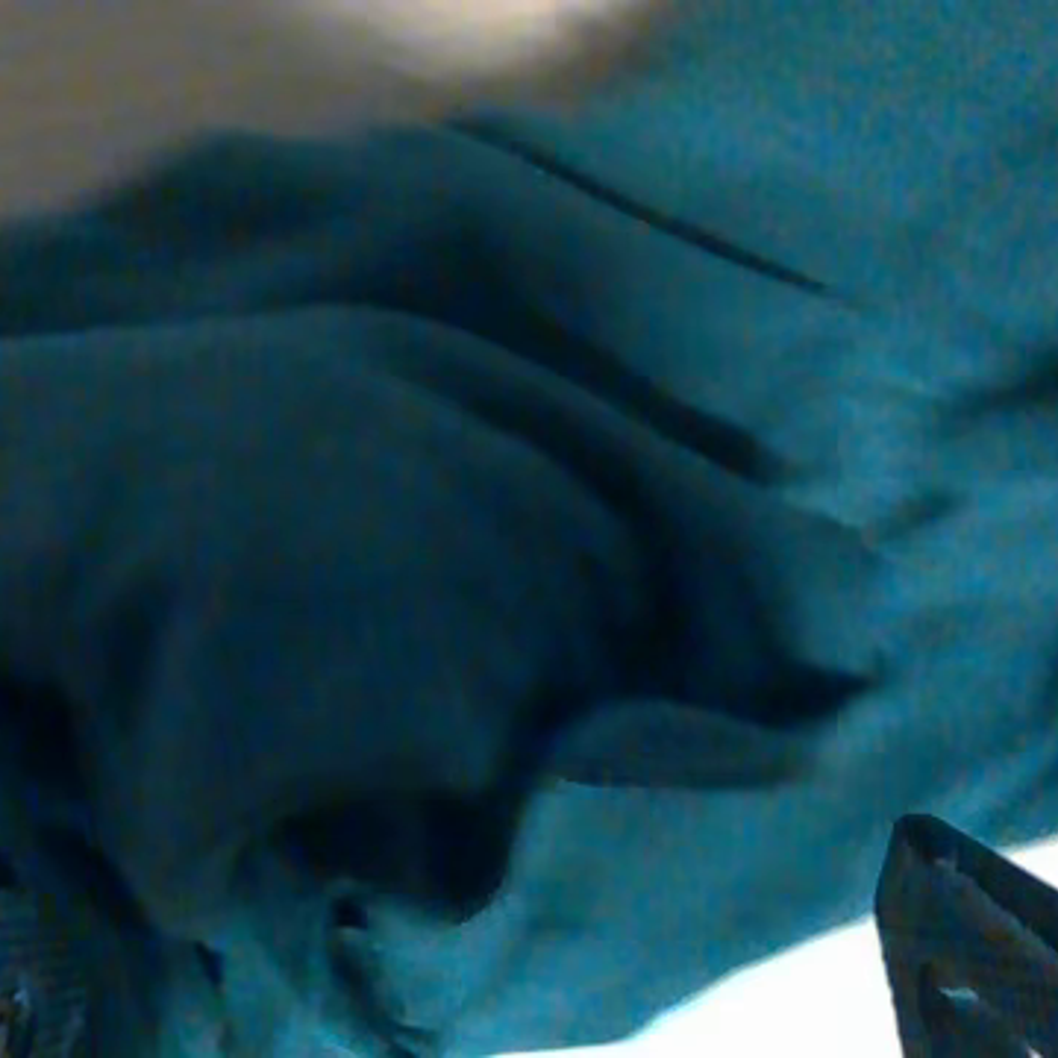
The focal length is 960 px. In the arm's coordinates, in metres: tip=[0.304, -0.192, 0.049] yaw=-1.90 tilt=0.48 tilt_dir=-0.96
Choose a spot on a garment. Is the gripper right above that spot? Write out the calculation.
Garment: at (392, 542)
Where the gripper would land: (377, 753)
Offset right in the picture ≈ 0.003 m
Offset up in the picture ≈ 0.029 m
Picture right, in the arm's axes = (cos(yaw), sin(yaw)) = (cos(-1.90), sin(-1.90)) = (-0.323, -0.946)
Picture up, in the arm's axes = (-sin(yaw), cos(yaw)) = (0.946, -0.323)
Move = offset right × picture right + offset up × picture up = 0.003 × (-0.323, -0.946) + 0.029 × (0.946, -0.323) = (0.026, -0.012) m
New position = tip + move = (0.304, -0.192) + (0.026, -0.012) = (0.330, -0.204) m
Length of the move = √(0.026² + (-0.012)²) = 0.029 m
Lined up (within 0.02 m)? 0.029 ≥ 0.02, so no
